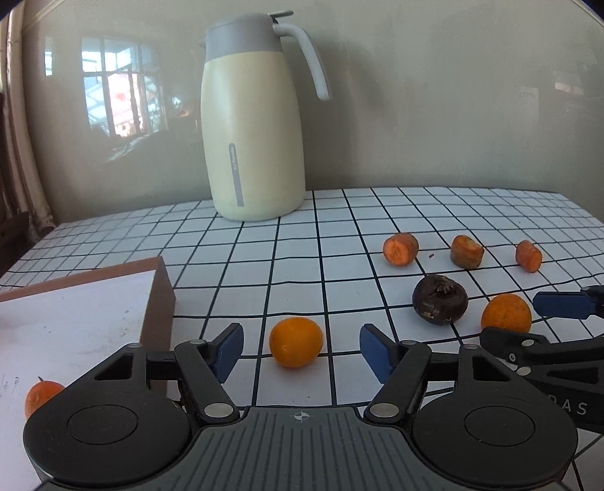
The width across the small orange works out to 3.4 centimetres.
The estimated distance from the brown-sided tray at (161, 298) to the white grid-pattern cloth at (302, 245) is 15.9 centimetres.
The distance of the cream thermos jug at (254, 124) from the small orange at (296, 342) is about 25.2 centimetres.
